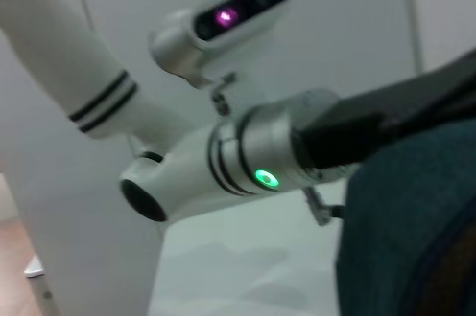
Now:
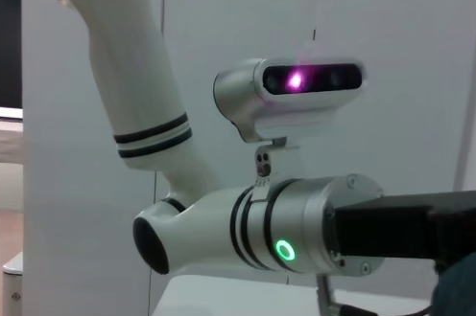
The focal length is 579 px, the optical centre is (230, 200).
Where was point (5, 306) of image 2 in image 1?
[41, 307]
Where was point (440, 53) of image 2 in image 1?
out of view
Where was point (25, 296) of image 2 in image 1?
[55, 291]
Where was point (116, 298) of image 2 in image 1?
[137, 263]
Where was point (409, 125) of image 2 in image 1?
[348, 3]
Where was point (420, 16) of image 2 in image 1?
out of view
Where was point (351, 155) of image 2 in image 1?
[304, 52]
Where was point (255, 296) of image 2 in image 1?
[250, 217]
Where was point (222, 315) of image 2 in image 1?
[224, 245]
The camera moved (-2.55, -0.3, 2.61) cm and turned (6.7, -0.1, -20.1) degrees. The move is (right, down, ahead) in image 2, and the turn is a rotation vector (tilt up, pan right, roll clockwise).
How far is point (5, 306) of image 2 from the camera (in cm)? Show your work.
Match in image 1: (41, 307)
Lens distortion: small
Without the rotation = (41, 307) rotated by (-6.7, 0.1, 20.1) degrees = (0, 303)
Disparity in x = 0 − 5 = -5 px, too small to triangulate
Depth ≈ 205.2 cm
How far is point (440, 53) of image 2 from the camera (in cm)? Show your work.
Match in image 1: out of view, so can't triangulate
Depth ≈ 118.0 cm
